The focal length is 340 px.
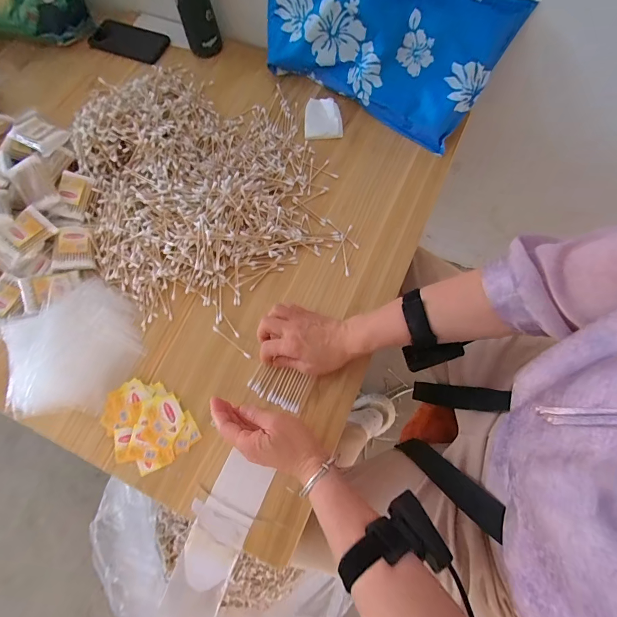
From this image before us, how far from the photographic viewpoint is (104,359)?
18.21 inches

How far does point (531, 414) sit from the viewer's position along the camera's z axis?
283 mm

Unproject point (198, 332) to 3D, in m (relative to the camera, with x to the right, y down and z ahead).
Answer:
(-0.157, 0.034, 0.490)

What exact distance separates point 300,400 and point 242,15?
668 mm

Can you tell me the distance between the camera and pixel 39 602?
2.952 feet

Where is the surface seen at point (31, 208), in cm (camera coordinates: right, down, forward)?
(-40.8, -14.7, 50.2)

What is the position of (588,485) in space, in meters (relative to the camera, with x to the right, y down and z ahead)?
(0.173, 0.109, 0.210)

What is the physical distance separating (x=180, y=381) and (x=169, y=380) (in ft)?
0.05

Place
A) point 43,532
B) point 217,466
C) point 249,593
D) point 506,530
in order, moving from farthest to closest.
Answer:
point 43,532, point 249,593, point 217,466, point 506,530

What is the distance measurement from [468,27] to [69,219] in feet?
2.10

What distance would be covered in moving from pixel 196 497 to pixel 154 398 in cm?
13.5

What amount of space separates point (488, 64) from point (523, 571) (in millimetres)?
591

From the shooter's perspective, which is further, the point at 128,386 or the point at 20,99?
the point at 20,99

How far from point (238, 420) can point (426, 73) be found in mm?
575

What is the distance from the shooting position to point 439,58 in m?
0.50

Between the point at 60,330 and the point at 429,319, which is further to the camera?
the point at 60,330

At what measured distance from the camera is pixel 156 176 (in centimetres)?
52.5

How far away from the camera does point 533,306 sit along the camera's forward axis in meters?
0.31

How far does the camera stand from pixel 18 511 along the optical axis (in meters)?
0.92

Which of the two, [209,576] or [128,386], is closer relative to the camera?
[209,576]

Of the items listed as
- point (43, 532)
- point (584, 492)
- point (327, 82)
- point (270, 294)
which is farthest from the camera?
point (43, 532)

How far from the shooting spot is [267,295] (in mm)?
509

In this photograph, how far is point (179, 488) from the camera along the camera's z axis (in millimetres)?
425
